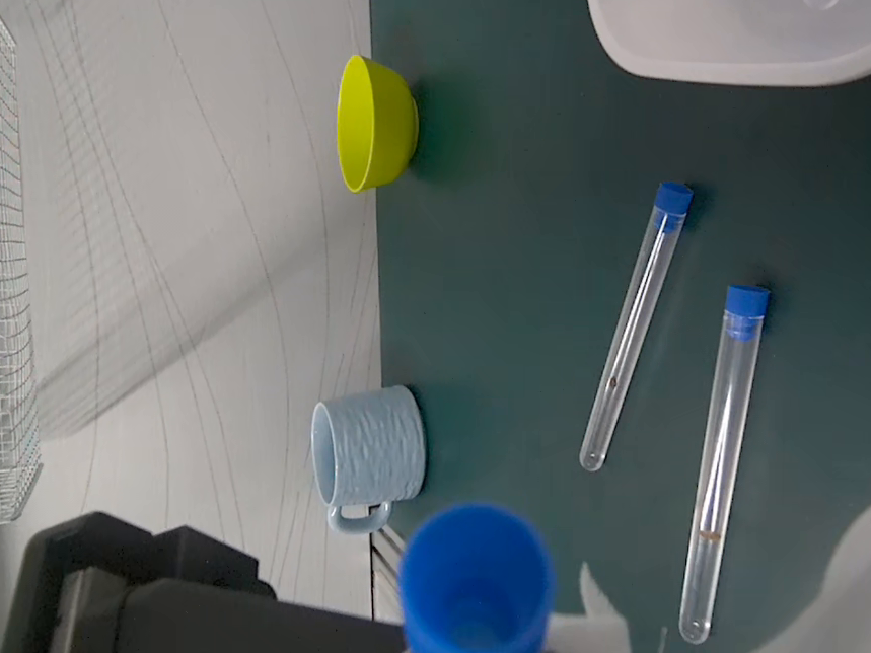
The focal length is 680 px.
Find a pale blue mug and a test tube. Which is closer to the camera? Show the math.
Pale blue mug: pixel (365, 441), depth ≈ 60.5 cm
Test tube: pixel (737, 357), depth ≈ 29.0 cm
Comparison: 29.0 < 60.5
Closer to the camera: test tube
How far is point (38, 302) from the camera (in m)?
0.631
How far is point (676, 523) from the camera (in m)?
0.333
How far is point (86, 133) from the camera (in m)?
0.641
